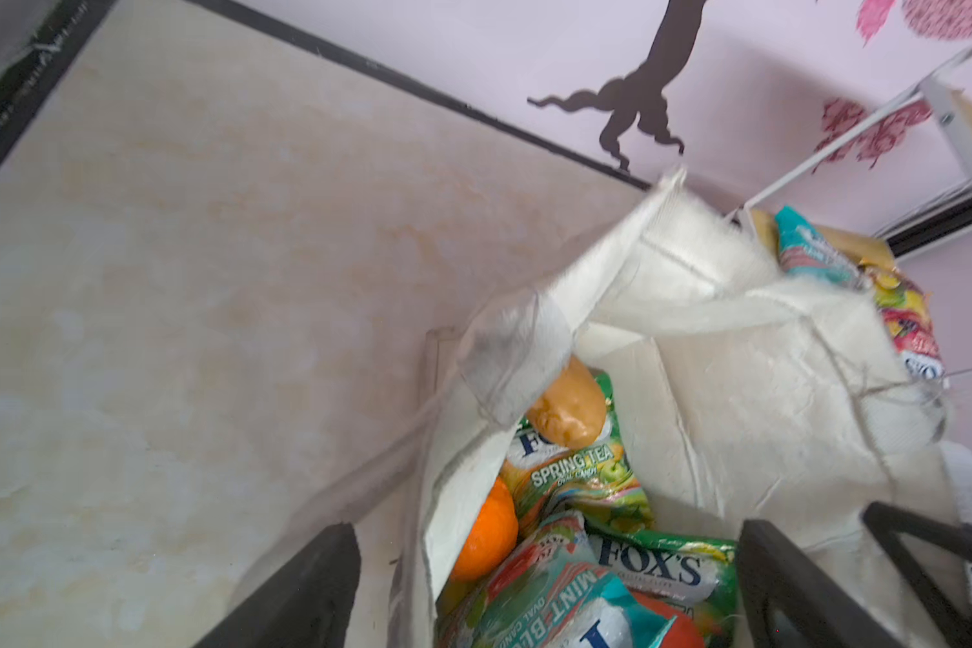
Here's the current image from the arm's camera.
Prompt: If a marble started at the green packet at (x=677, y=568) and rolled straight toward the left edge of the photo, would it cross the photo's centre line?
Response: yes

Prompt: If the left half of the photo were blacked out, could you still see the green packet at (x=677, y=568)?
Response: yes

